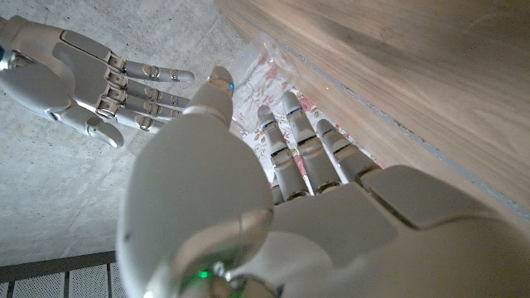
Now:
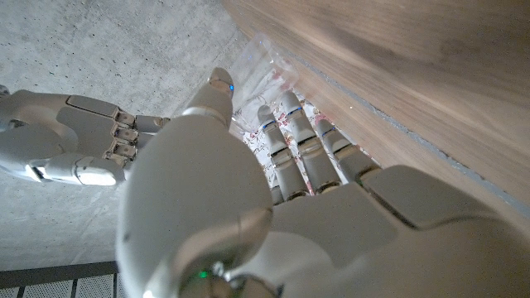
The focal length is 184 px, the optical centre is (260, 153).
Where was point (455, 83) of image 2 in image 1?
[394, 61]
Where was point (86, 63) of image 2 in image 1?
hidden
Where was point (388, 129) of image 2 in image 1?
[357, 106]
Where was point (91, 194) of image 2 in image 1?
[77, 185]
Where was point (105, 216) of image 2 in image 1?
[94, 207]
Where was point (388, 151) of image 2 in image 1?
[360, 127]
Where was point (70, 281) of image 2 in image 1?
[62, 274]
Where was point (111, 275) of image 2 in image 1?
[104, 266]
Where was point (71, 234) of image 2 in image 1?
[59, 227]
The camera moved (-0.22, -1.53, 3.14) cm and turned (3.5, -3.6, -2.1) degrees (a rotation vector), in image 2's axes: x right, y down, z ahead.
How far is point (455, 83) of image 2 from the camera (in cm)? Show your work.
Match in image 1: (394, 61)
Lens distortion: small, but non-square pixels can throw off triangulation
Depth by eye ≈ 11.7 cm
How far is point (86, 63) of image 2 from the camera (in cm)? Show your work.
Match in image 1: hidden, so can't triangulate
Depth by eye ≈ 57.8 cm
